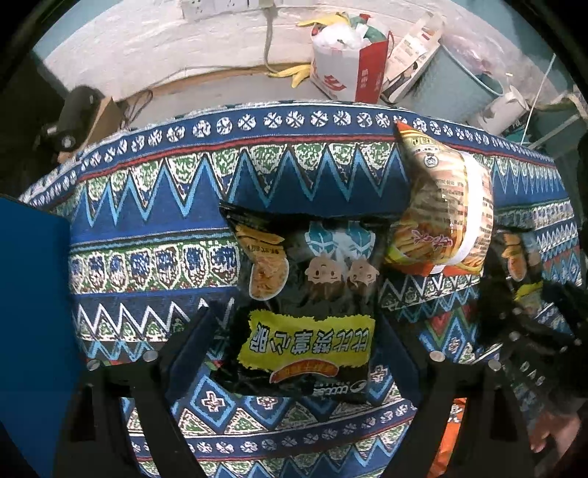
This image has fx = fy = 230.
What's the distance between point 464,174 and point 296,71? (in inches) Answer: The real-world distance between point 464,174 and point 296,71 is approximately 27.4 inches.
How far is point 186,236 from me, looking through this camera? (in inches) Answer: Point 186,236 is at a depth of 4.6 inches.
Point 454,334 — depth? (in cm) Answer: Seen from the camera, point 454,334 lies at a depth of 13.2 centimeters.
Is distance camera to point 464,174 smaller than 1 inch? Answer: no
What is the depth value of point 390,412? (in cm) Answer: In camera coordinates, point 390,412 has a depth of 12.0 centimeters.
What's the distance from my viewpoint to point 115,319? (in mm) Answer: The camera is separated from point 115,319 by 100 millimeters.
